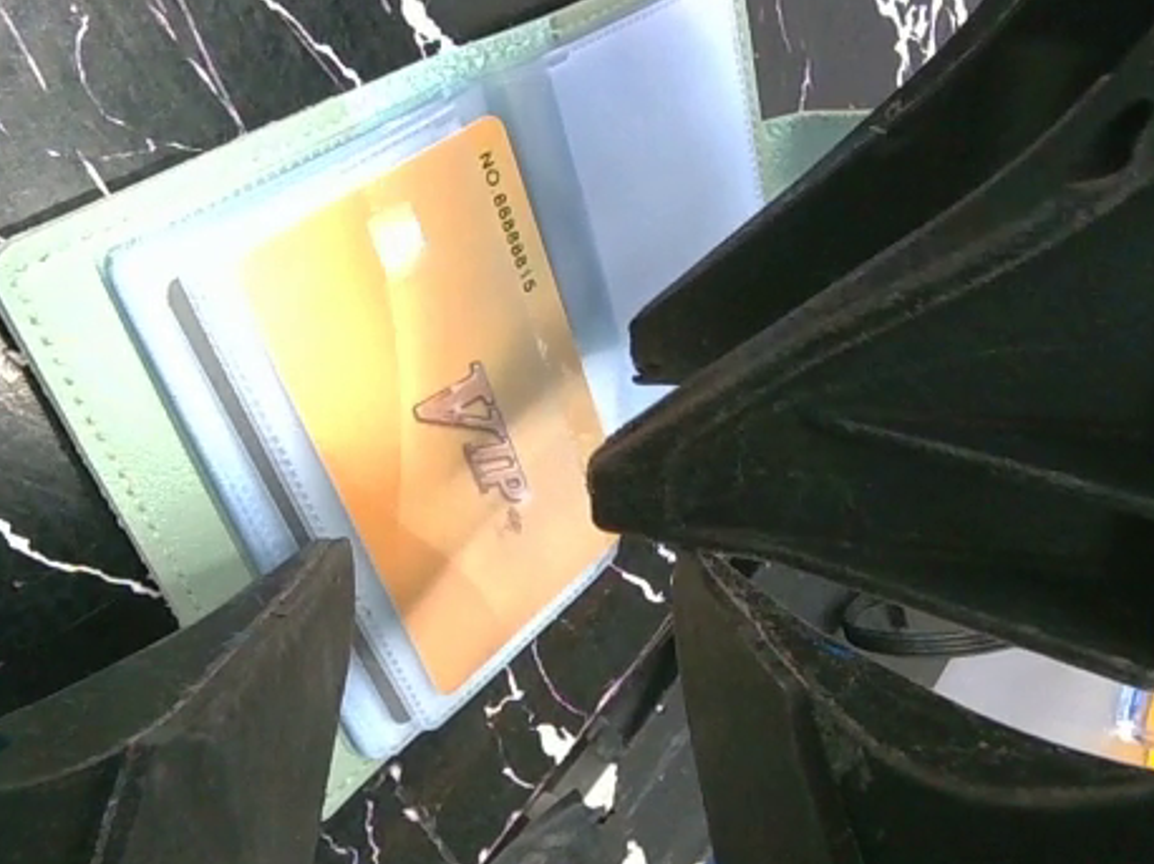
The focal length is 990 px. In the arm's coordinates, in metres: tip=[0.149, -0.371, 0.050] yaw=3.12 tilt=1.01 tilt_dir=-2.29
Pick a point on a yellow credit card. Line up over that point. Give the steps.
Yellow credit card: at (409, 311)
Going straight down, the gripper lands at: (416, 544)
Error right in the picture ≈ -0.002 m
Error up in the picture ≈ 0.039 m
Picture right, in the arm's axes = (cos(yaw), sin(yaw)) = (cos(3.12), sin(3.12)) = (-1.000, 0.022)
Picture up, in the arm's axes = (-sin(yaw), cos(yaw)) = (-0.022, -1.000)
Move = error right * picture right + error up * picture up = -0.002 * (-1.000, 0.022) + 0.039 * (-0.022, -1.000) = (0.001, -0.039) m
Goal = tip + move = (0.149, -0.371) + (0.001, -0.039) = (0.150, -0.410) m
Length of the move = sqrt(0.001^2 + (-0.039)^2) = 0.039 m
Already lined up (within 0.02 m)? 0.039 >= 0.02, so no
